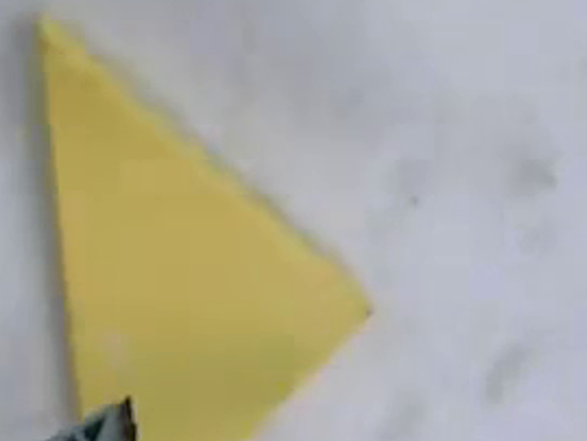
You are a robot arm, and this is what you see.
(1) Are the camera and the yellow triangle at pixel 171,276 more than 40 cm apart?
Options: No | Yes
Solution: No
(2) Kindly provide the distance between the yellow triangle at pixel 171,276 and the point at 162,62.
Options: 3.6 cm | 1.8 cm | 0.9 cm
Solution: 3.6 cm
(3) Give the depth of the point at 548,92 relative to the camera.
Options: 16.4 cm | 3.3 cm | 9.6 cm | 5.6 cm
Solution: 16.4 cm
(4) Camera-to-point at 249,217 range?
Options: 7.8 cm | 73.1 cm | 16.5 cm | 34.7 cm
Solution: 16.5 cm
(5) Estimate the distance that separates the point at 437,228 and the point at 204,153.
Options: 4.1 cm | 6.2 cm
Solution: 4.1 cm
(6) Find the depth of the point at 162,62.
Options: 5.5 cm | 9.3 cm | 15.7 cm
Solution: 15.7 cm
